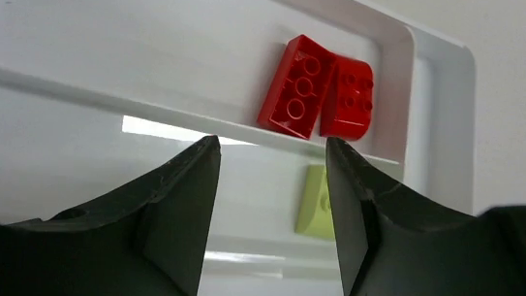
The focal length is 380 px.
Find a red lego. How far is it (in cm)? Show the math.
Pixel: (297, 88)
Endpoints: (281, 132), (317, 43)
Span in the image = √((317 - 281)² + (132 - 43)²) = 96 px
Real span ≈ 6.5 cm
Depth = focal length × real span / span in the image = 380 × 6.5 / 96 = 25.7 cm
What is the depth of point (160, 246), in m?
0.080
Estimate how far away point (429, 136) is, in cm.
32.9
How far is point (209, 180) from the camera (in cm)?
12.9
